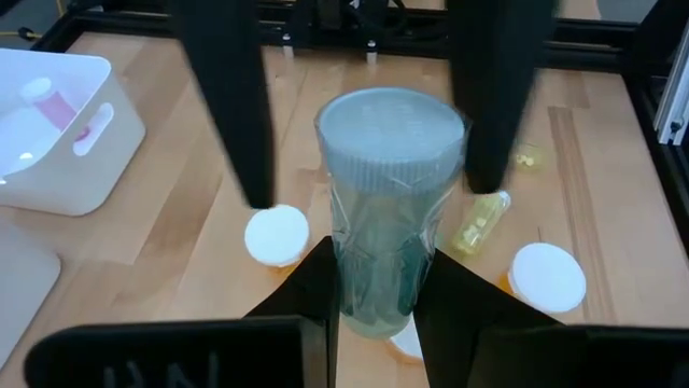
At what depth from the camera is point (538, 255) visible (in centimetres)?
22.9

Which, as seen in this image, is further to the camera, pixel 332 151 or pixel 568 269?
pixel 568 269

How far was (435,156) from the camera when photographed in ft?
0.198

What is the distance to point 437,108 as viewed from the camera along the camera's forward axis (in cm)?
7.0

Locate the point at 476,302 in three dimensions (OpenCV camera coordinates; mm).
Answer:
(24, 20, 65)

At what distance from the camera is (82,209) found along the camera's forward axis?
1.071 feet

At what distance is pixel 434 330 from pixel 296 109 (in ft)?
1.168

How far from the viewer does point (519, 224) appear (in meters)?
0.315

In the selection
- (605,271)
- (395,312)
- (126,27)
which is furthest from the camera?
(126,27)

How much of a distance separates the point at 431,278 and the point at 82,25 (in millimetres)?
618

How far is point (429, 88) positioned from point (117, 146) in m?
0.341

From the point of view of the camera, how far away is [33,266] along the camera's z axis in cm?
27.5

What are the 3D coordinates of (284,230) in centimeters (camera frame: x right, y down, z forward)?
(-4.4, 2.3, 24.4)

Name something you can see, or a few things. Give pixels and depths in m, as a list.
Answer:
- translucent green bottle (389, 216): 0.069 m
- pale ribbed cap (393, 128): 0.066 m

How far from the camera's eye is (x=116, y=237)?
322 mm

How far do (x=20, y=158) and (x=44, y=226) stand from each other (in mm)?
101

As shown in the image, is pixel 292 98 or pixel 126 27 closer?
pixel 292 98

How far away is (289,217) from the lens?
0.249 metres
